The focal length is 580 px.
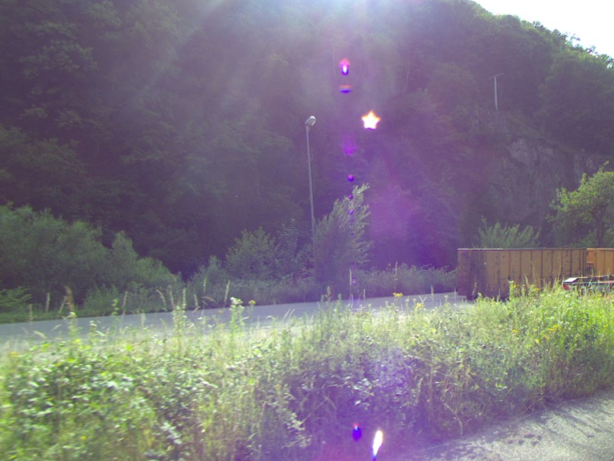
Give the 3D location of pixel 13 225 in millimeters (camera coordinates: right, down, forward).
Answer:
(-13720, -225, 28615)

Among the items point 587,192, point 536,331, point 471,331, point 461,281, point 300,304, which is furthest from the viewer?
point 587,192

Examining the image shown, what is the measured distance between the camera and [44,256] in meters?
29.6

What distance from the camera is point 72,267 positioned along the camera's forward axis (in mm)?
29950

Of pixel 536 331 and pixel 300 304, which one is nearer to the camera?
pixel 536 331

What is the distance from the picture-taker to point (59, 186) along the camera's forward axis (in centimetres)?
7667

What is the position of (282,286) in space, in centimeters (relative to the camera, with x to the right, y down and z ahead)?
(-113, 261, 2826)

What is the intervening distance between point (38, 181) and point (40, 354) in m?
61.6

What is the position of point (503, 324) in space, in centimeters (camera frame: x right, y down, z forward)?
(216, 100, 626)

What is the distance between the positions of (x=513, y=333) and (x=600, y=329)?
3.54ft

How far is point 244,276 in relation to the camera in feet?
102

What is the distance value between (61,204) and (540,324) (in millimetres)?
66575

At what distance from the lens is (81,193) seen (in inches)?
3012

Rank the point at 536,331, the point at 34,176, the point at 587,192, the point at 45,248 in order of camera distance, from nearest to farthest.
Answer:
the point at 536,331
the point at 45,248
the point at 587,192
the point at 34,176

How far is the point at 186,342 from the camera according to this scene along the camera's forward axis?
45.7 feet

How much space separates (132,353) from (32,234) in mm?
19211

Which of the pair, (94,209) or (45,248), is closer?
(45,248)

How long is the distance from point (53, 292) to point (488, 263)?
21068 mm

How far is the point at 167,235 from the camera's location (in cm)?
7581

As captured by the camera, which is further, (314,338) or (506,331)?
(314,338)

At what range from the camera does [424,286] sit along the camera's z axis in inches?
1179

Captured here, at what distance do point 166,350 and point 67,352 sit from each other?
2.40 m

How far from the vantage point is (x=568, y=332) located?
601cm
